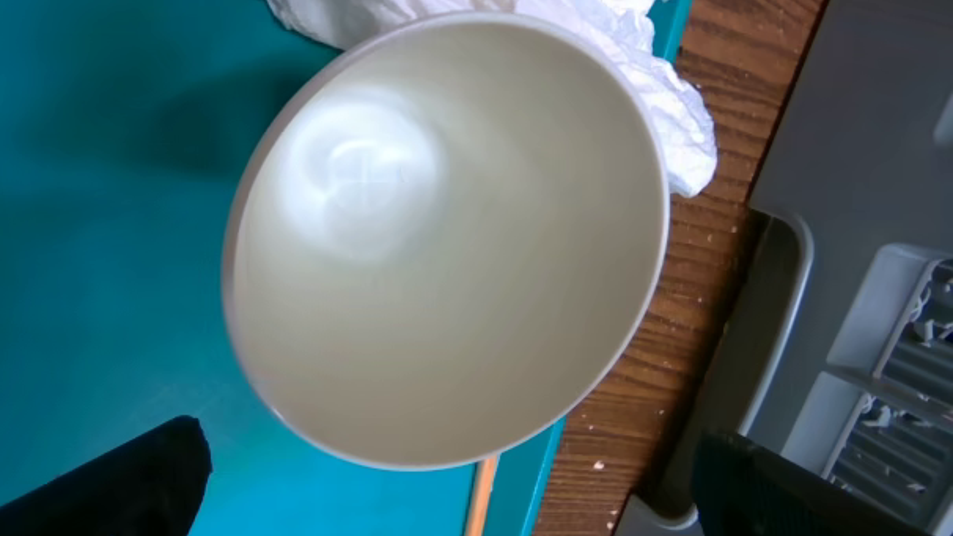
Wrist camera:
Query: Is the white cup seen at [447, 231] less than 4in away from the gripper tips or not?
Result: yes
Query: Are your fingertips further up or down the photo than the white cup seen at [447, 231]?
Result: down
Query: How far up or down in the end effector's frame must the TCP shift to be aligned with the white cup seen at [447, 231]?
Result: up 0.8in
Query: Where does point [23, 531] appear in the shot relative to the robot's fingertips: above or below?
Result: below
